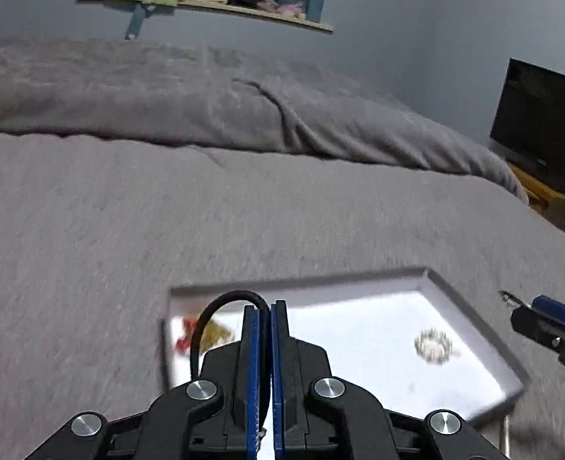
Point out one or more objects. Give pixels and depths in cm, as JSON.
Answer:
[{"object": "television", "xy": [562, 128], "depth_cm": 124.2}, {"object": "pale brooch", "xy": [434, 346], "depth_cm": 34.3}, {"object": "grey tray", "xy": [387, 339], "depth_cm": 34.7}]

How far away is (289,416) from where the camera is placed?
0.073m

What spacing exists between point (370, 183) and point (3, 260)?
2.100 feet

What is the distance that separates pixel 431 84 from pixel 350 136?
1.898 metres

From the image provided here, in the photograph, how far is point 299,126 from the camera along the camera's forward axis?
77.2 centimetres

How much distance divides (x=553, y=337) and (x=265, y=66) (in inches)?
48.54

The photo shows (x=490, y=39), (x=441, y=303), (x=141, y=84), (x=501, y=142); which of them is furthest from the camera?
(x=490, y=39)

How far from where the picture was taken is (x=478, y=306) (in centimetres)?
41.9

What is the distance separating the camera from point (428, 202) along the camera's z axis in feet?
2.308

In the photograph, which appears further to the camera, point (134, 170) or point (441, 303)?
point (134, 170)

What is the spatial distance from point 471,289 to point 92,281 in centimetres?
46.0

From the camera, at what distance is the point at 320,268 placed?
0.439m

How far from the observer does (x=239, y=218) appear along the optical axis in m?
0.508

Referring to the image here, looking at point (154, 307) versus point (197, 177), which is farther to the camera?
point (197, 177)

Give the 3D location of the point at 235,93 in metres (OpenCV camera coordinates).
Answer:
(-0.105, -0.307, 0.793)

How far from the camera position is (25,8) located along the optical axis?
1496mm

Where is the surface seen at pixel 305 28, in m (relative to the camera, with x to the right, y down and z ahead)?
(0.158, -1.305, 2.162)

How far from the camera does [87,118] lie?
0.657 m
